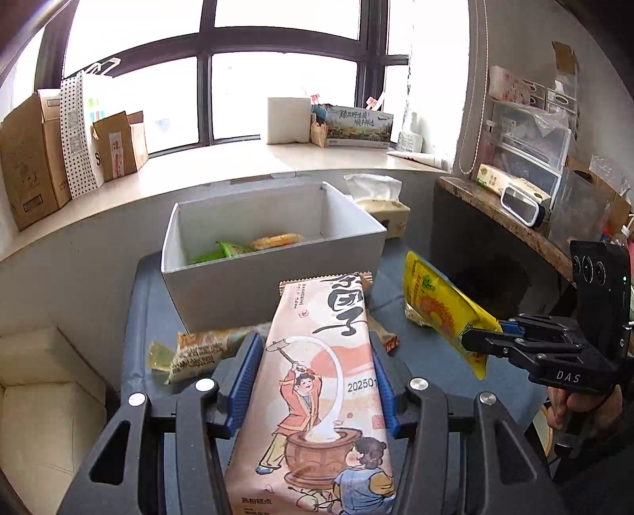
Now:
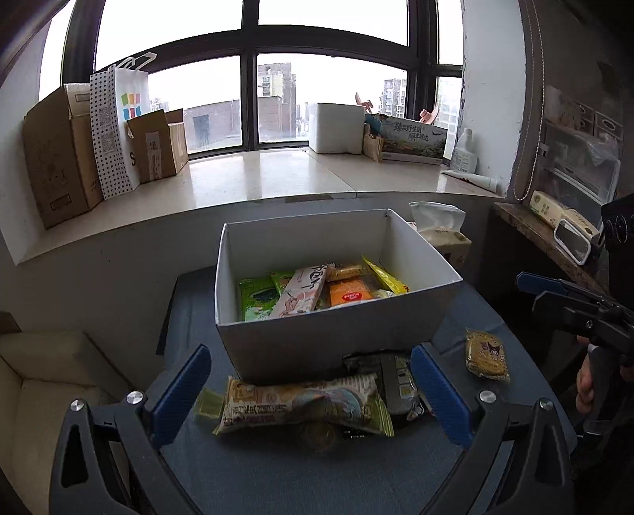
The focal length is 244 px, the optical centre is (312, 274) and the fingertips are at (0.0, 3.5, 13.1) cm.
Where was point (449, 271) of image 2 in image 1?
[374, 225]
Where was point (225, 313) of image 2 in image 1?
[172, 267]
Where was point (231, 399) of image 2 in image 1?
[178, 348]
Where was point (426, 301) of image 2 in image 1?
[352, 250]
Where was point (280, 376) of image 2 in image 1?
[222, 324]
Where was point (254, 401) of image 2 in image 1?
[196, 344]
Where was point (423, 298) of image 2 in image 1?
[348, 247]
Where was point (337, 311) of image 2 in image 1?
[267, 255]
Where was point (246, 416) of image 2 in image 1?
[190, 359]
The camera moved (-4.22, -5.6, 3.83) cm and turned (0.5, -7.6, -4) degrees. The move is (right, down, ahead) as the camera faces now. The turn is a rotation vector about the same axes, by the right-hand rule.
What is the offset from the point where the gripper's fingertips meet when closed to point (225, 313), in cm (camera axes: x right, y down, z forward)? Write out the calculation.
In image 1: (172, 267)
Lens distortion: large, but it has little effect on this depth
With the camera's turn undone = (172, 267) rotated by (-0.5, 7.6, 4) degrees = (213, 261)
Shift in y = 261 - 313 = -52 px
Pixels from centre = 261 - 274 = -13 px
Depth = (focal length * move down - pixels from centre * move ahead) / shift = (244 * (-5.6) - (-13) * 3.83) / (-52) = (-1366.4 - (-49.79)) / (-52) = -1316.61 / (-52) = 25.3 cm
Right of the camera: about -9.5 cm
Down from the camera: about 4.3 cm
Offset = (right, down, depth) - fingertips = (-9.5, 4.3, 25.3) - (0.0, 3.5, 13.1) = (-9.5, 0.8, 12.2) cm
If I closed now, would that point be between the fingertips? no
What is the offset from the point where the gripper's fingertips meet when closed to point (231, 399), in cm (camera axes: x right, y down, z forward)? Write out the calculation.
In image 1: (178, 348)
Lens distortion: too large to triangulate
Estimated depth: about 22.7 cm
Right of the camera: about -8.7 cm
Down from the camera: about 13.4 cm
Offset = (right, down, depth) - fingertips = (-8.7, 13.4, 22.7) - (0.0, 3.5, 13.1) = (-8.7, 9.9, 9.6) cm
If I closed now, would that point be between the fingertips? no
